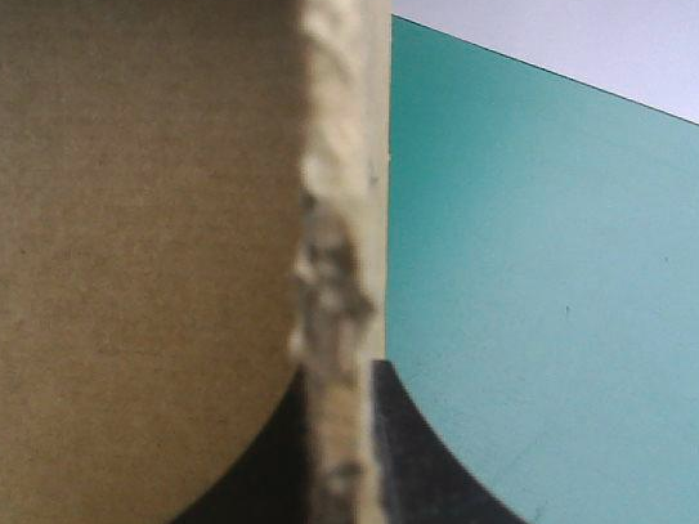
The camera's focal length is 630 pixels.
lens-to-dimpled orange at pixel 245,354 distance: Not in frame.
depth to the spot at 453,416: 18 inches.
